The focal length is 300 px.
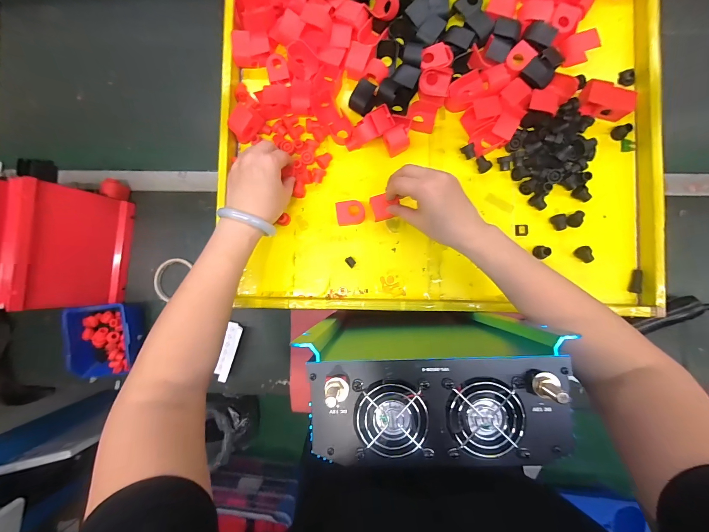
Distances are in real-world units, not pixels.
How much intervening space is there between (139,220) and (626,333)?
774 millimetres

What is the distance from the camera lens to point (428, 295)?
1.473 ft

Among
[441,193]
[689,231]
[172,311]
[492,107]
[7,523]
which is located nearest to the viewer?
[172,311]

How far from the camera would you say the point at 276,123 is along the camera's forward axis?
457 millimetres

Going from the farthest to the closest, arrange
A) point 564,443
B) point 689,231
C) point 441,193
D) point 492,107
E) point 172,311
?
point 689,231 > point 492,107 > point 441,193 > point 172,311 > point 564,443

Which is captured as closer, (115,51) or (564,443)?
(564,443)

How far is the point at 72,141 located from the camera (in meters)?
0.647

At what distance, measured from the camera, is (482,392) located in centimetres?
22.4

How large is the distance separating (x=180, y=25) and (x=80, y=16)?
0.675 ft

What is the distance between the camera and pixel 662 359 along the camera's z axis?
10.74 inches

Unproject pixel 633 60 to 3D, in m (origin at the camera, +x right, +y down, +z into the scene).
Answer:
(0.407, -0.300, 0.437)

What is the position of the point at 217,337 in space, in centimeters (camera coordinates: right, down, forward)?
(-14.8, 7.8, 32.5)

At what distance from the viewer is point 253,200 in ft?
1.191

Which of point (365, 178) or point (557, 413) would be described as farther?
point (365, 178)

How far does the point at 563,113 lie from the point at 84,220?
794 mm

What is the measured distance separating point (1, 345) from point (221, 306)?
0.609 meters

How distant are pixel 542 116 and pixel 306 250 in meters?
0.398

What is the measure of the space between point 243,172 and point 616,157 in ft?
1.748

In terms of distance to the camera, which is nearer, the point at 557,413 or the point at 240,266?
the point at 557,413

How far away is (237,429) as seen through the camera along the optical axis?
115.2 cm

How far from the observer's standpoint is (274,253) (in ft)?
1.535

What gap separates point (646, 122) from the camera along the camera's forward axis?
0.421 metres

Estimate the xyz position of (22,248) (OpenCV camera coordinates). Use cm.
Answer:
(-49.7, -2.6, 44.9)
